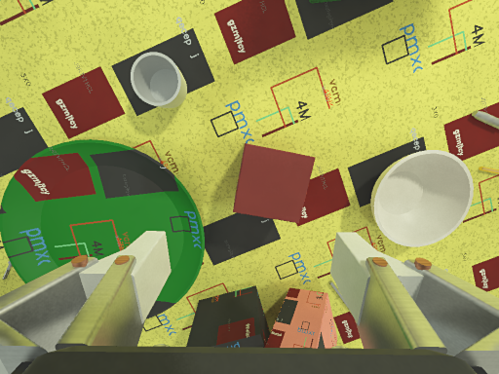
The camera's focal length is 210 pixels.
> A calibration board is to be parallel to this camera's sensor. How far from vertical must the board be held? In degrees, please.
78 deg
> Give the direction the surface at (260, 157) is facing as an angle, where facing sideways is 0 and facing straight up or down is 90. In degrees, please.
90 deg
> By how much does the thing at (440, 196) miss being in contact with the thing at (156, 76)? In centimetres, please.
18.0 centimetres
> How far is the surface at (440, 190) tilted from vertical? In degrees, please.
39 deg
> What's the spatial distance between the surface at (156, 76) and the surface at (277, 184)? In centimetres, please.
14.0 centimetres
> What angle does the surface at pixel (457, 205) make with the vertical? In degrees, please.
20 deg
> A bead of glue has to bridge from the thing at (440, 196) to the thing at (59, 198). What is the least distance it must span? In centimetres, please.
15.3 centimetres
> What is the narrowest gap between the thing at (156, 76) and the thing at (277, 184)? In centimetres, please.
6.4 centimetres
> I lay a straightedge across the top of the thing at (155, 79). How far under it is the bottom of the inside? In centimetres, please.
2.5 centimetres
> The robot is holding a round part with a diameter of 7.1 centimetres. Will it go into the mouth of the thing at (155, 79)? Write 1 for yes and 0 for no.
0
